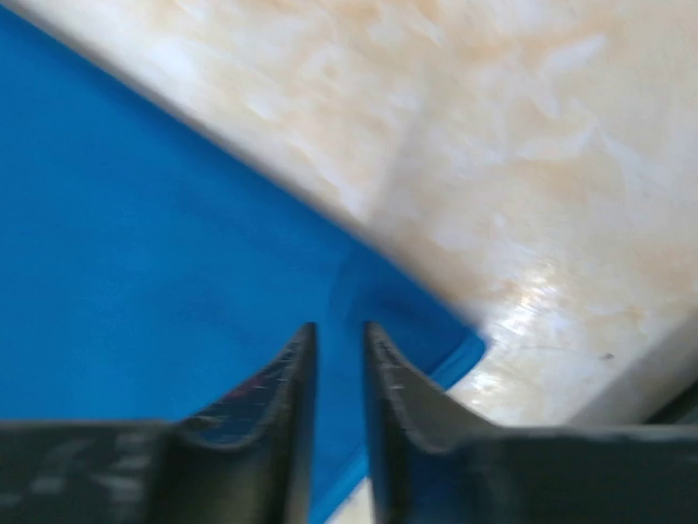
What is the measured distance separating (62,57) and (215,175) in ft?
0.22

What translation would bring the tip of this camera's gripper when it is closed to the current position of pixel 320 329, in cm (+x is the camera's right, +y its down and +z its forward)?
(-0.8, 0.3, 2.6)

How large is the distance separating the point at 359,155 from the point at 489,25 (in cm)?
5.6

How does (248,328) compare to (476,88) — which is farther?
(248,328)

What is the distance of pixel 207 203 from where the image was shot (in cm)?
17.5

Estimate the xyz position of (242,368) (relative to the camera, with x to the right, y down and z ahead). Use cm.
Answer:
(-4.2, 4.2, 18.6)

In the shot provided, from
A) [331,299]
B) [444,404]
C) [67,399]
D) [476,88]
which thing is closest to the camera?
[444,404]

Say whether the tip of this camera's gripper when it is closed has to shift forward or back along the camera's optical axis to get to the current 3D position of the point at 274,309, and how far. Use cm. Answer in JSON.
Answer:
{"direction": "forward", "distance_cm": 3.0}

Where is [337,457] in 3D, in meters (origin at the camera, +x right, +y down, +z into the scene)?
(-0.004, 0.077, 0.183)

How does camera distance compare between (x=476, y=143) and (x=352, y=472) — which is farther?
(x=352, y=472)

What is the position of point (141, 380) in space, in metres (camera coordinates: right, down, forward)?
(-0.086, 0.049, 0.194)

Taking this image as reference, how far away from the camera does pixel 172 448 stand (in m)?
0.03

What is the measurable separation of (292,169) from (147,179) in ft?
0.17

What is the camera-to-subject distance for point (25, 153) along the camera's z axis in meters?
0.17

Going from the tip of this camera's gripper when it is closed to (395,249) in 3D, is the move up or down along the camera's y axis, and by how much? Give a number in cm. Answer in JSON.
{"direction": "up", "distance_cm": 2.6}

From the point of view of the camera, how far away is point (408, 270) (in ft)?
0.54

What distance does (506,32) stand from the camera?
142 millimetres

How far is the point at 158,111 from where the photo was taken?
16.5 cm

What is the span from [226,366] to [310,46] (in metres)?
0.12

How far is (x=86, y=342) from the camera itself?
0.641 ft

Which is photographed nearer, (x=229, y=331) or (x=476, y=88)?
(x=476, y=88)

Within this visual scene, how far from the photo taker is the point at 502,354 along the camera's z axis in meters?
0.16

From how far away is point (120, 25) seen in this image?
16.0 centimetres

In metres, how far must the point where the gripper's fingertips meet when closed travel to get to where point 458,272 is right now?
0.05

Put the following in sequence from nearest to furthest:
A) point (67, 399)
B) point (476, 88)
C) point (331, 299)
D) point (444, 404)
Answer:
point (444, 404) → point (476, 88) → point (331, 299) → point (67, 399)

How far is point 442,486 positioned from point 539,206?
5.03 inches

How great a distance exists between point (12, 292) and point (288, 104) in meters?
0.14
